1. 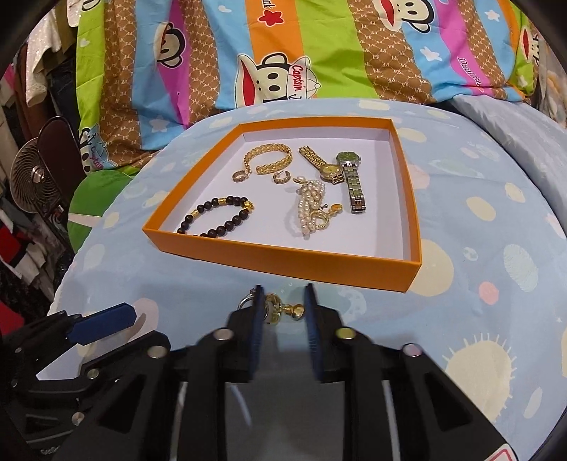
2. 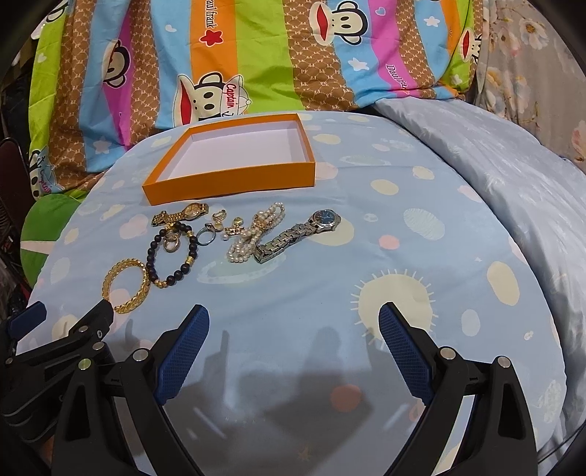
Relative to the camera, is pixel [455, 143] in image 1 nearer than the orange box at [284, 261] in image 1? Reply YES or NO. NO
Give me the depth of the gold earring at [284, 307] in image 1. 12.8 cm or so.
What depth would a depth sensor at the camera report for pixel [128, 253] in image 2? Close to 19.6 cm.
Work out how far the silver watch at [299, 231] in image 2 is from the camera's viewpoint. It's 19.8 cm away.
